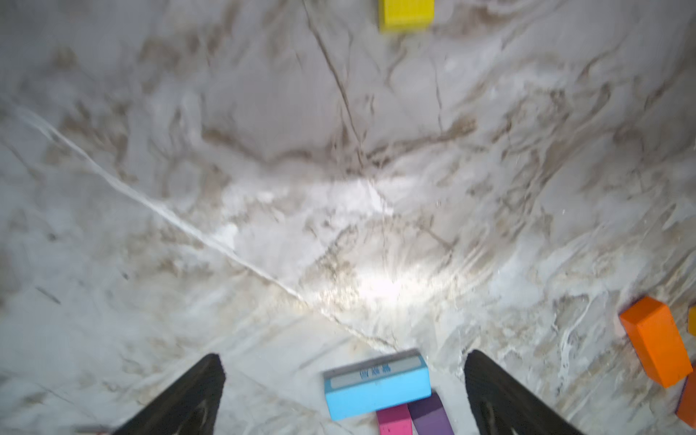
In the wrist camera view, aligning the jaws with the purple block at (x=429, y=415) takes a move of 74 mm to the right and 143 mm down.
Aiming the tool tip at the red block at (x=392, y=417) without moving forward requires 43 mm to the right and 145 mm down.
Looking down the gripper's axis, the fingertips are behind the red block at (x=392, y=417) by 55 mm.
Ignoring sideways offset, the yellow block at (x=402, y=14) is ahead of the fingertips along the gripper's axis by 110 mm.
